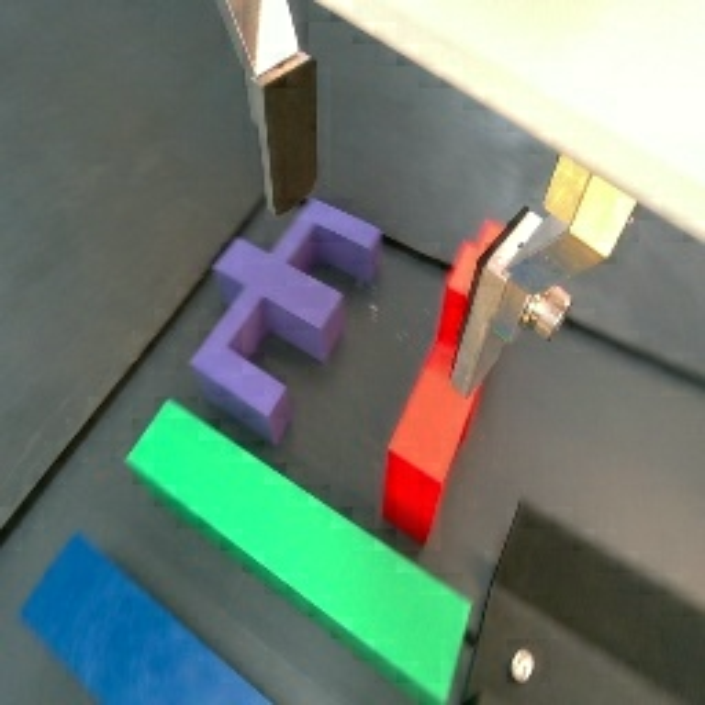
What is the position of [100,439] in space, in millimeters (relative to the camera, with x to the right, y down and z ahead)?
(-171, 44, 301)

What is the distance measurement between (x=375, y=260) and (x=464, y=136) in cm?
10.4

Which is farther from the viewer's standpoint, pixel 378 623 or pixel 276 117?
pixel 378 623

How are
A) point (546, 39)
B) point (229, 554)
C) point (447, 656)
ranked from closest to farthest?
point (546, 39) < point (447, 656) < point (229, 554)

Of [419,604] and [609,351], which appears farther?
[609,351]

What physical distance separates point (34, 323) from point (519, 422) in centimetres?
33.2

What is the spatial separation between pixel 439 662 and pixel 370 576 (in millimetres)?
43

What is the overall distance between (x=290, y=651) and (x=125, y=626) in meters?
0.085

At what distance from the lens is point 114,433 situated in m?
0.303

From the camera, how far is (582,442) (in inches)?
11.47

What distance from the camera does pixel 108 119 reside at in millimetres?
323

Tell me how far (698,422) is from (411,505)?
21.7cm

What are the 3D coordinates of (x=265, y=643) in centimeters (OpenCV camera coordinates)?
(-4.4, 12.0, 23.8)

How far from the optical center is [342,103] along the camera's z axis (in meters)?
0.390

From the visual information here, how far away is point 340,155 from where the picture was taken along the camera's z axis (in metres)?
0.395

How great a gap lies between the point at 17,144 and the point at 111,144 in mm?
59

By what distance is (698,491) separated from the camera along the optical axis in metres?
0.273

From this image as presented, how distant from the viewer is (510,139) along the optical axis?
0.339 meters

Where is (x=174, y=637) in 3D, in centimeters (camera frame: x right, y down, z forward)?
(-8.2, 10.2, 20.6)

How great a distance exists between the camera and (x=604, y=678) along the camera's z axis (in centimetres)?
22.1

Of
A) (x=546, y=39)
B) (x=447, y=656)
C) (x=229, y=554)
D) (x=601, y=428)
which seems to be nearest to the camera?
(x=546, y=39)

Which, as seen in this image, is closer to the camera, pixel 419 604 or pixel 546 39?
pixel 546 39

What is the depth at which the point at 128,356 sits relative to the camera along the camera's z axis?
0.321m
